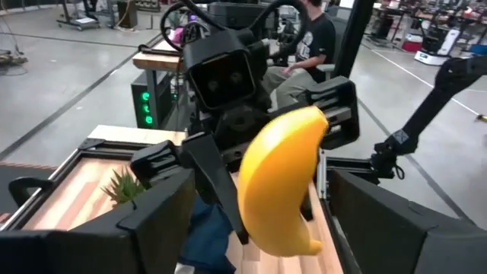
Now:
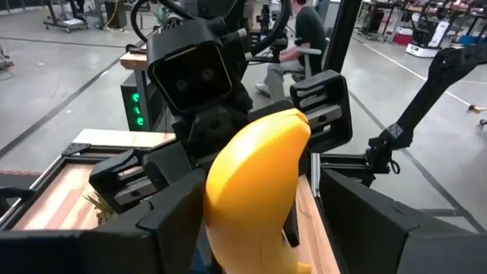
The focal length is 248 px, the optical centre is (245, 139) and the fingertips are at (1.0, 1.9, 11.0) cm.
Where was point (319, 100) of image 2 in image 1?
[331, 102]
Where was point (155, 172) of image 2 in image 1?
[188, 160]
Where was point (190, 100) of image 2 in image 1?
[219, 99]
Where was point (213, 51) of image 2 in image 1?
[242, 58]
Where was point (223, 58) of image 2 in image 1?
[249, 64]
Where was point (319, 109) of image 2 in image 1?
[331, 110]
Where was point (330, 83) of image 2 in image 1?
[342, 87]
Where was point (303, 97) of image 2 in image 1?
[317, 100]
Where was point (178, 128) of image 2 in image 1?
[207, 123]
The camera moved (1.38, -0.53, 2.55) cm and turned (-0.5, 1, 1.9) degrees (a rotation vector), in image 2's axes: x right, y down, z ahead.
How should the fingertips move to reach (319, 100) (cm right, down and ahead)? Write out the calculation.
Match in image 1: (331, 102)
Lens distortion: small
Without the rotation = (331, 102) rotated by (0.5, -1, -1.9) degrees = (325, 97)
Shift in x = 325 − 319 = 6 px, too small to triangulate
Depth by eye ≈ 17.8 cm
Right of the camera = (x − centre x) × depth ÷ focal length = (319 − 245) × 17.8 ÷ 248 = 5.3 cm
Down from the camera = (y − centre y) × depth ÷ focal length = (100 − 139) × 17.8 ÷ 248 = -2.8 cm
Offset = (right, down, depth) − fingertips = (5.3, -2.8, 17.8) − (1.0, 1.9, 11.0) = (4.3, -4.7, 6.8) cm
Between the fingers? no
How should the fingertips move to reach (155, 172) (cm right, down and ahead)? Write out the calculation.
Match in image 1: (188, 160)
Lens distortion: small
Without the rotation = (188, 160) rotated by (0.5, -1, -1.9) degrees = (184, 160)
Shift in x = 184 − 155 = 29 px
Pixels from centre = 184 − 245 = -61 px
Depth = (focal length × move right − pixels from centre × move ahead) ÷ shift = (248 × 1.38 − (-61) × 2.55) ÷ 29 = (342.24 − (-155.55)) ÷ 29 = 497.79 ÷ 29 = 17.2 cm
Right of the camera = (x − centre x) × depth ÷ focal length = (155 − 245) × 17.2 ÷ 248 = -6.2 cm
Down from the camera = (y − centre y) × depth ÷ focal length = (172 − 139) × 17.2 ÷ 248 = 2.3 cm
Offset = (right, down, depth) − fingertips = (-6.2, 2.3, 17.2) − (1.0, 1.9, 11.0) = (-7.2, 0.4, 6.2) cm
Between the fingers? no
